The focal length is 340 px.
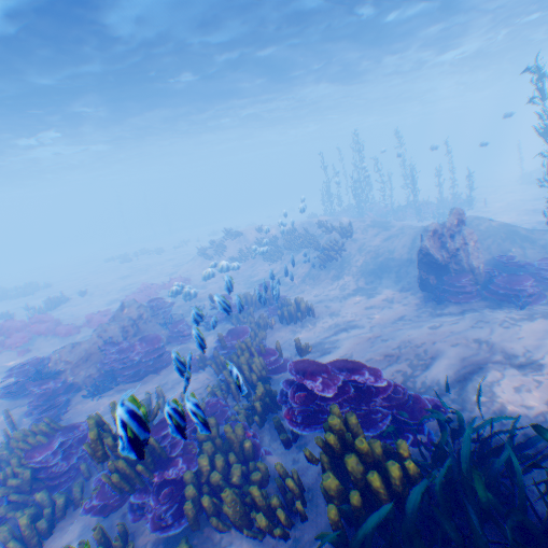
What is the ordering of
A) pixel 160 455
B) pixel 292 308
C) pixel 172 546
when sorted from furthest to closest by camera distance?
pixel 292 308 > pixel 160 455 > pixel 172 546

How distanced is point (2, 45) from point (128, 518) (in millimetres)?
18033

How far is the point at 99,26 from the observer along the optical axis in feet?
46.3

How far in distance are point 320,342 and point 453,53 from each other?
101 feet

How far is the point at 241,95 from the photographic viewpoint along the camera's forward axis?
93.4 feet

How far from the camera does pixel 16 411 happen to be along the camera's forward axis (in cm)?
1132

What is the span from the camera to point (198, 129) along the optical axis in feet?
130

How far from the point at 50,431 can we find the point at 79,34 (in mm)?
15355

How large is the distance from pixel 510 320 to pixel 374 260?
371 inches

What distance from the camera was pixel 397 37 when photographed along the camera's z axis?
70.6 ft

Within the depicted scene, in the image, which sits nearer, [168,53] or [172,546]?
[172,546]

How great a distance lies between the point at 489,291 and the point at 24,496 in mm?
13142

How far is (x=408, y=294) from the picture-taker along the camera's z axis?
1300 centimetres

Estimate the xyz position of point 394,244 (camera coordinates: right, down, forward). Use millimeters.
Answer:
(5780, -1413, 16017)

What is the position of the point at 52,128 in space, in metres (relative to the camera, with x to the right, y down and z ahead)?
(-17.41, -11.56, 27.78)

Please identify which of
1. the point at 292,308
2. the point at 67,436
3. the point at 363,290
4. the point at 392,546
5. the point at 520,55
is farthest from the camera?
the point at 520,55

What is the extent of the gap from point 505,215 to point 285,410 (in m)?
22.4

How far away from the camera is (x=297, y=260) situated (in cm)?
1985

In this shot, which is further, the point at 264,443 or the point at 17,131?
the point at 17,131

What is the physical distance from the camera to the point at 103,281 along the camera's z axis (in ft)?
95.5

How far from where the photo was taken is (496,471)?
3.75 m

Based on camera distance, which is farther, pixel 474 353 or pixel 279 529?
pixel 474 353

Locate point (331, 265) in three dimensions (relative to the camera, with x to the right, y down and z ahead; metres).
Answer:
(2.97, -0.48, 17.43)
